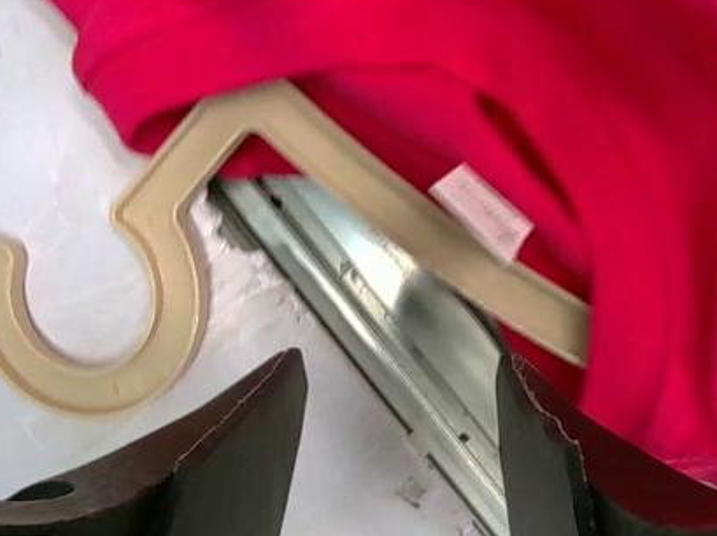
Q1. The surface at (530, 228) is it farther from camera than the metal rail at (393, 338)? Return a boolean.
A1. False

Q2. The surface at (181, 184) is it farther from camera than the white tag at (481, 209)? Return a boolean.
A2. True

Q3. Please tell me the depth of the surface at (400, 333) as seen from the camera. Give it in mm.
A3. About 211 mm from the camera.

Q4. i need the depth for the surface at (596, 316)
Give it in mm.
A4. 174 mm.

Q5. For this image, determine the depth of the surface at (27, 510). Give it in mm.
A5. Looks like 66 mm.

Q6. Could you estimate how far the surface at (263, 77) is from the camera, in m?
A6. 0.194 m or so.

